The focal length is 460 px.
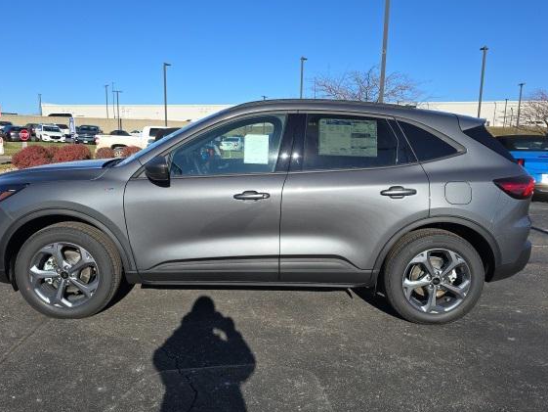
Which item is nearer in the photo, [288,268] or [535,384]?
[535,384]

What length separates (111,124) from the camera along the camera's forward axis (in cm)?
6630

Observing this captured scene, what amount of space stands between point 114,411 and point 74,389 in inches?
15.1

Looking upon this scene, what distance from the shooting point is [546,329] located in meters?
3.80

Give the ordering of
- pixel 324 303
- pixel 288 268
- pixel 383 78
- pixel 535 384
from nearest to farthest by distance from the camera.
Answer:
pixel 535 384
pixel 288 268
pixel 324 303
pixel 383 78

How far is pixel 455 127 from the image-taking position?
3773 mm

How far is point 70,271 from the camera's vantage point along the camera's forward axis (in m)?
3.59

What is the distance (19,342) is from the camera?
3.33 meters

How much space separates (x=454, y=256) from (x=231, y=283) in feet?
5.89

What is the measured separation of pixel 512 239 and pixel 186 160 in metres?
2.66

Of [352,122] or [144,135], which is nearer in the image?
[352,122]

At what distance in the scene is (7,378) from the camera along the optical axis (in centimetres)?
285

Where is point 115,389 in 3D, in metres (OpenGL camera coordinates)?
(-0.97, -1.12, -2.77)

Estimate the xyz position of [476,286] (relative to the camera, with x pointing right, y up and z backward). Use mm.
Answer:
(1619, -642, -3721)

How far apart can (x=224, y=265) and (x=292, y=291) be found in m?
1.18

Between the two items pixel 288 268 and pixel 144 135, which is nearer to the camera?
pixel 288 268

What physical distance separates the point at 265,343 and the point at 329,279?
715 millimetres

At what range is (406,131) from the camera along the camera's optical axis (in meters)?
3.73

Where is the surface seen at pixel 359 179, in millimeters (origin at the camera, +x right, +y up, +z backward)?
(661, 203, -3562)

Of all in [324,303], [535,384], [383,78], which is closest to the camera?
[535,384]

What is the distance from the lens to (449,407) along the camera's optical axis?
8.82ft

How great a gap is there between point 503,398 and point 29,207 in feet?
11.7

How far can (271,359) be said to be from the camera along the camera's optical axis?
316 centimetres
